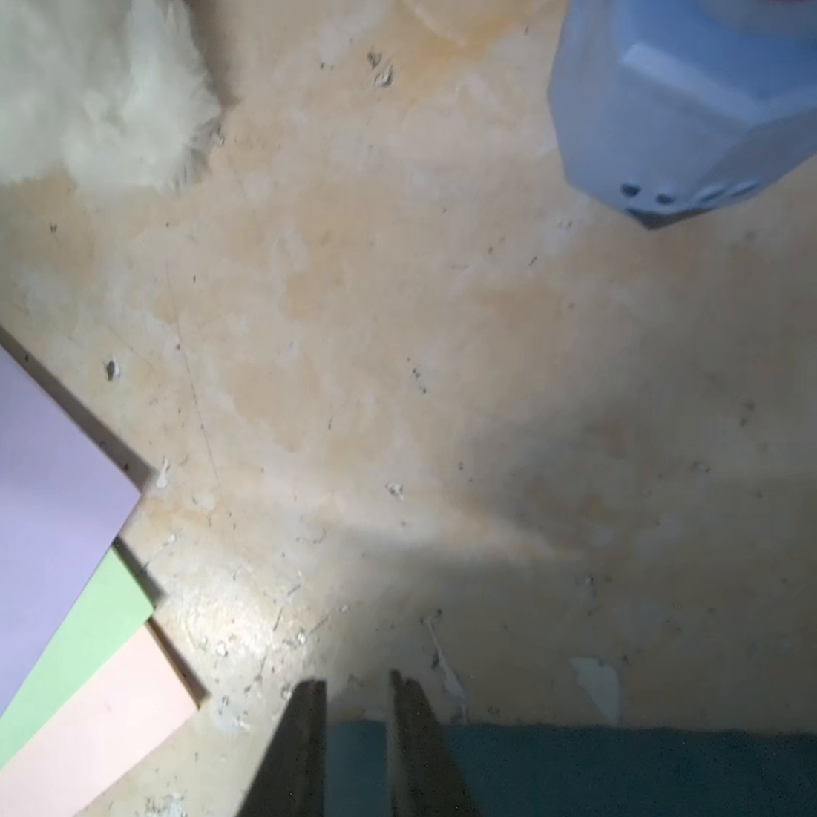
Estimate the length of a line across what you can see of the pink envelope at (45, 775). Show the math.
Actual size ≈ 3.1 cm
Endpoints: (19, 748), (79, 811)
Apparent size = sqrt((79 - 19)^2 + (811 - 748)^2) = 87 px
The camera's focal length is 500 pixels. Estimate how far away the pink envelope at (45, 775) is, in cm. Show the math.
Depth = focal length * actual size / apparent size = 500 * 3.1 / 87 = 17.8 cm
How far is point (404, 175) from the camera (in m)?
0.146
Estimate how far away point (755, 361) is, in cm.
12.7
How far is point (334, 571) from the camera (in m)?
0.156
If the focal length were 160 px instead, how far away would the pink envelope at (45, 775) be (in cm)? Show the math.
Depth = focal length * actual size / apparent size = 160 * 3.1 / 87 = 5.7 cm
